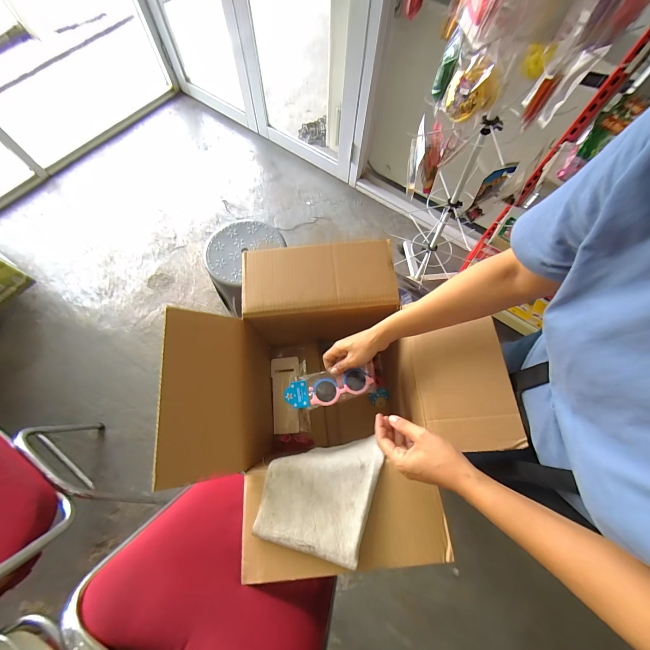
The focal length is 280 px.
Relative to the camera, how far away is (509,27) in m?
0.50

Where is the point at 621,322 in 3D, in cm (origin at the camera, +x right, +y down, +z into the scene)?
(22.5, -0.2, 21.5)

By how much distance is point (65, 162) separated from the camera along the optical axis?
5.847 feet

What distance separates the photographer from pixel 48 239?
1.57 metres

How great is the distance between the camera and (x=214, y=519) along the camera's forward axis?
0.50 meters

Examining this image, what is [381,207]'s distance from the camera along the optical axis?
1.68 metres

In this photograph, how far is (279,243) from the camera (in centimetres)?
101.0

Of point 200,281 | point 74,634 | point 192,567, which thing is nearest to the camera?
point 74,634

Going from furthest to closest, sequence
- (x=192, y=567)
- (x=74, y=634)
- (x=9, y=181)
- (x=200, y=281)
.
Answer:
(x=9, y=181) > (x=200, y=281) > (x=192, y=567) > (x=74, y=634)

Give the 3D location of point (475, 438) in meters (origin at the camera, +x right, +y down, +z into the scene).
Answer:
(0.245, 0.186, 0.462)

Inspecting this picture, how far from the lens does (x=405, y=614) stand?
0.98m

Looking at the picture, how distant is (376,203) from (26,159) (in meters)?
2.01

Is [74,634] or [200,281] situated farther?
[200,281]

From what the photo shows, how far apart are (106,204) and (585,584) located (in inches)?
90.37

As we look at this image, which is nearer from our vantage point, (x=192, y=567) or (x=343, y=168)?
(x=192, y=567)

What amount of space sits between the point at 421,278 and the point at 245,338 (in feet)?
3.35

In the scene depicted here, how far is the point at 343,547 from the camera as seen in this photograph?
1.339ft

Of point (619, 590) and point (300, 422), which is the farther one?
point (300, 422)

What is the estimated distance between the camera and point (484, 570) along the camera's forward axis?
1055 mm

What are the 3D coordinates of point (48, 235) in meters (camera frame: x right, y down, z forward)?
(-1.546, -0.502, 1.585)

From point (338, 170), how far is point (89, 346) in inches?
64.43

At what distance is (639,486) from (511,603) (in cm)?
125.4

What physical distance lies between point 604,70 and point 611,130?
29.4 centimetres
